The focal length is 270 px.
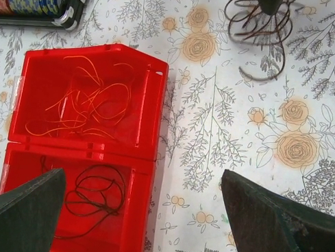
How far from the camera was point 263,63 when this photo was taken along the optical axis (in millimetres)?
329

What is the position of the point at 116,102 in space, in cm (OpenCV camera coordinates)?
(-7.2, -3.2, 37.2)

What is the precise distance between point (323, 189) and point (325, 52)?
14.8 cm

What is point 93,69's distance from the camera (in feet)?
1.118

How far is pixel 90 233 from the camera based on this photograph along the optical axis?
33.9 cm

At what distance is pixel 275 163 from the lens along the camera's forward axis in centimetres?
30.1

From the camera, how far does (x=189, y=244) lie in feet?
1.005

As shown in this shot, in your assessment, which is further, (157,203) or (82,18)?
(82,18)

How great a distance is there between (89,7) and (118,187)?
0.285 m

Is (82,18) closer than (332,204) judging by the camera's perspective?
No

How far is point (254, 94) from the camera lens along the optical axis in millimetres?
324

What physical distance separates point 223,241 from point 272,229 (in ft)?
0.742

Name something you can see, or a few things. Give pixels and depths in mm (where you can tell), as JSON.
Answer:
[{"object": "red tray", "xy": [153, 124], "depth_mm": 314}, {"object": "dark wire", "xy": [93, 196]}, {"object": "orange wire", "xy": [90, 99]}]

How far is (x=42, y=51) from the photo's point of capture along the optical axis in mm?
332

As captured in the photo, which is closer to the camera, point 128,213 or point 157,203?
point 128,213

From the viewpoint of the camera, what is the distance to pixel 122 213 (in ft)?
1.092

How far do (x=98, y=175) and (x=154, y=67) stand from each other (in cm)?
15.9

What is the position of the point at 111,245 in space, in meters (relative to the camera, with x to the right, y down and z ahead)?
(-0.068, 0.147, 0.317)
